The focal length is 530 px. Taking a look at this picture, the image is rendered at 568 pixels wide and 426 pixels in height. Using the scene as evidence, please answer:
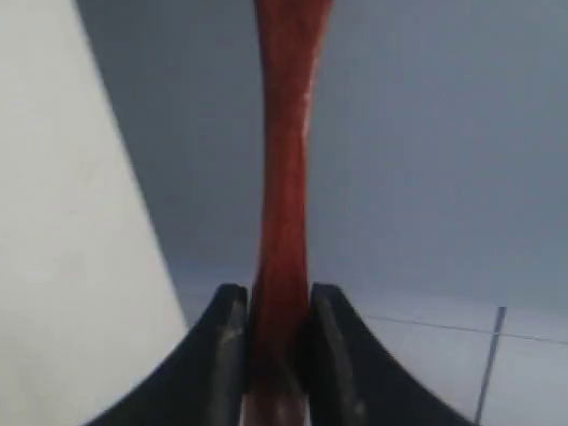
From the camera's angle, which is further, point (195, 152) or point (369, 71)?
point (195, 152)

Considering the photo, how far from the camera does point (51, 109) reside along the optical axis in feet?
1.22

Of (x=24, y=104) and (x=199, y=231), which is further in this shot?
(x=199, y=231)

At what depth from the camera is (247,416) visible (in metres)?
0.11

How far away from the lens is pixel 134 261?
0.50 meters

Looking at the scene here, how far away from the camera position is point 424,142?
64.8 centimetres

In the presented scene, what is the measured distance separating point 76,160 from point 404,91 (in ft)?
1.22

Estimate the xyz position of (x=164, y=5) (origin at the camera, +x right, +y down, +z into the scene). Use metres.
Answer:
(-0.133, -0.230, 0.577)

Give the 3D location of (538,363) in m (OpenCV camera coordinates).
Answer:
(0.430, 0.253, 0.920)

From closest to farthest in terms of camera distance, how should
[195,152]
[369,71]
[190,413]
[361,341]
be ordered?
[190,413] < [361,341] < [369,71] < [195,152]

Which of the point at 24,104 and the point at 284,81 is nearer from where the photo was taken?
the point at 284,81

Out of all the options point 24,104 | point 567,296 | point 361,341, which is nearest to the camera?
point 361,341

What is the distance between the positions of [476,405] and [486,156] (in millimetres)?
552

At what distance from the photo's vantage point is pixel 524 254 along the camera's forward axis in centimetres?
75.1

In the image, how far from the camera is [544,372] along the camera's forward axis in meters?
0.93

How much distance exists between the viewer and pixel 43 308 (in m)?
0.39

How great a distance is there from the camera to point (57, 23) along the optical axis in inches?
14.41

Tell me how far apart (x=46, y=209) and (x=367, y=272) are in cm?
55.9

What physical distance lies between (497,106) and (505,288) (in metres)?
0.33

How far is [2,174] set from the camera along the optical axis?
338 millimetres

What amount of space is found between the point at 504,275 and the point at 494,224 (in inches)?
4.23

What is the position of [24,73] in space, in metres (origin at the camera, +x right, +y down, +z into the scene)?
(-0.170, -0.091, 0.344)

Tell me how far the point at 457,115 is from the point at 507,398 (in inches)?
25.24
